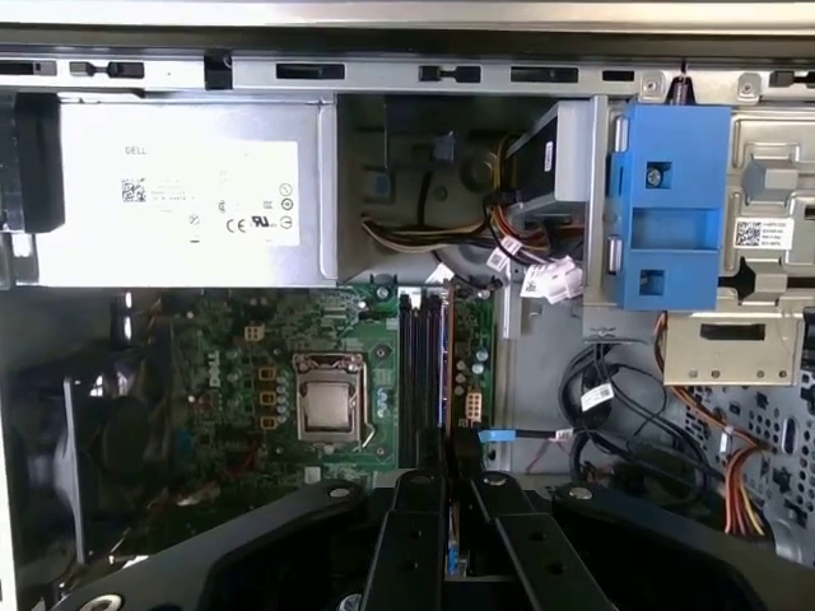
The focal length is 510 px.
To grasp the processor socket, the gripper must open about 4.9 centimeters.
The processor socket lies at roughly 36.3 centimeters from the camera.
